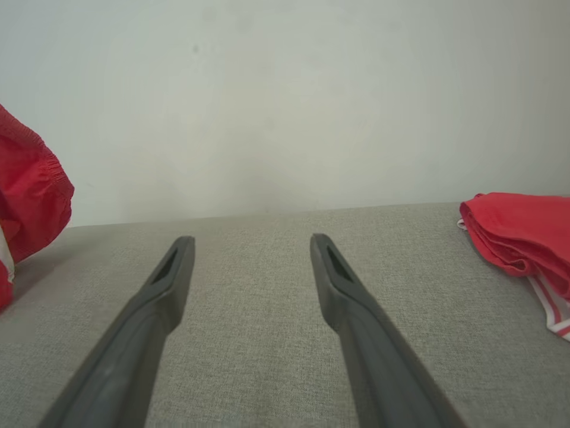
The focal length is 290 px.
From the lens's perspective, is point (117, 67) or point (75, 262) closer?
point (75, 262)

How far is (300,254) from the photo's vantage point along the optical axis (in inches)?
11.69

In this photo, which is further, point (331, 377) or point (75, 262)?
point (75, 262)

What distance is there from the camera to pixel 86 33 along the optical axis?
47.0 centimetres

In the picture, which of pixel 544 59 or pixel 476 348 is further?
pixel 544 59

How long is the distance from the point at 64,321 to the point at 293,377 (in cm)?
22.5

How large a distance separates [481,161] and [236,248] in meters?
0.396

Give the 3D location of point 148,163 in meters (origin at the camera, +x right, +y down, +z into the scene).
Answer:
(-0.273, -0.101, 0.566)

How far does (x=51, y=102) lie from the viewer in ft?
1.784

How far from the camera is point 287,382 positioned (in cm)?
18.3

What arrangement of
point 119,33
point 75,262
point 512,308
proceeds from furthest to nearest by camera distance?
point 119,33 → point 75,262 → point 512,308

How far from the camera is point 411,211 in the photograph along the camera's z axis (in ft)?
1.150

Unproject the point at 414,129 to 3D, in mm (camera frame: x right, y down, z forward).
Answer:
(197, -129, 456)

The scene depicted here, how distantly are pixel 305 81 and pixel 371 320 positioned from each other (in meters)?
0.439

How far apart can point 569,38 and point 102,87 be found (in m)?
0.712

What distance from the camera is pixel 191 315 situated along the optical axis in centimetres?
24.0

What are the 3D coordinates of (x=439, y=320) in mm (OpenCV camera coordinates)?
(106, 73, 207)

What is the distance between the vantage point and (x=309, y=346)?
7.94 inches

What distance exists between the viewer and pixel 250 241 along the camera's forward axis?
33.6 cm

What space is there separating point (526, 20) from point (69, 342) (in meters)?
0.617

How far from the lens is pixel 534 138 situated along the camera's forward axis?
0.433 meters

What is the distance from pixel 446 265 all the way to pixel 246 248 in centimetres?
19.1

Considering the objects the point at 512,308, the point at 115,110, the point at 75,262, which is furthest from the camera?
the point at 115,110
